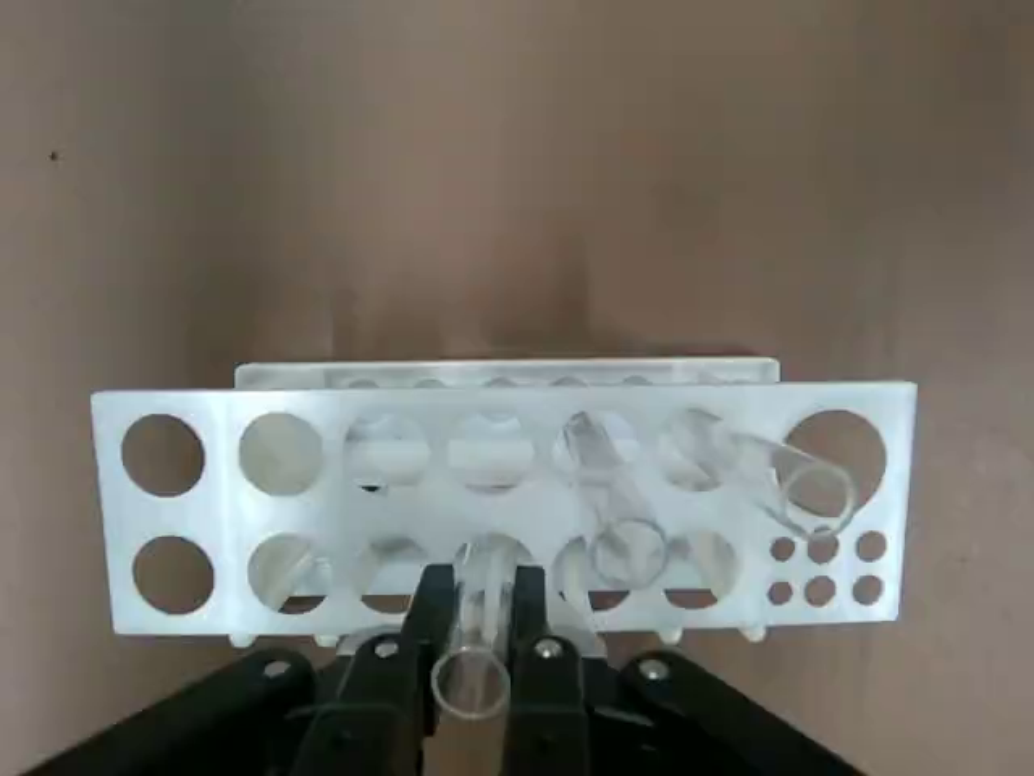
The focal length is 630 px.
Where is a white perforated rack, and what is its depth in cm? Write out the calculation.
Pixel: (353, 497)
Endpoints: (102, 505), (906, 496)
Apparent span = √((906 − 102)² + (505 − 496)²) = 804 px
Physical span ≈ 22.1 cm
Depth = focal length × physical span ÷ apparent span = 630 × 22.1 ÷ 804 = 17.3 cm
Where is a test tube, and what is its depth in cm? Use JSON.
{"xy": [469, 674], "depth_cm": 11.9}
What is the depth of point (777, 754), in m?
0.083
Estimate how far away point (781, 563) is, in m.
0.172
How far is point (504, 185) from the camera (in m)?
0.251
